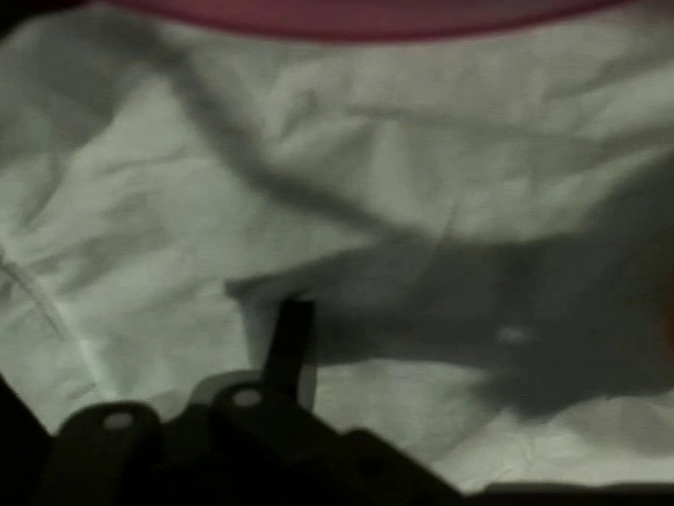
### I want to know how far the crumpled white paper-like napkin at pixel (481, 185) is from the camera. (Unit: centimetres) Return JSON.
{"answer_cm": 13.0}

### Can you tell how far pixel (194, 381) is from the camera, in centimetres? Return JSON.
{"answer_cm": 16.6}

### Is pixel (377, 278) in front of the round magenta plastic plate at pixel (345, 14), as seen from the camera? Return JSON.
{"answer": false}

### Distance from pixel (383, 227) to pixel (194, 381), in centimetres? Return JSON.
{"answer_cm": 6.2}

### What's the distance between pixel (584, 199) and the round magenta plastic plate at pixel (345, 14), in centimetres? Return JSON.
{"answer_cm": 6.6}

### Tell me: pixel (584, 199) or pixel (336, 379), which is nearer the camera? Return JSON.
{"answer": "pixel (584, 199)"}

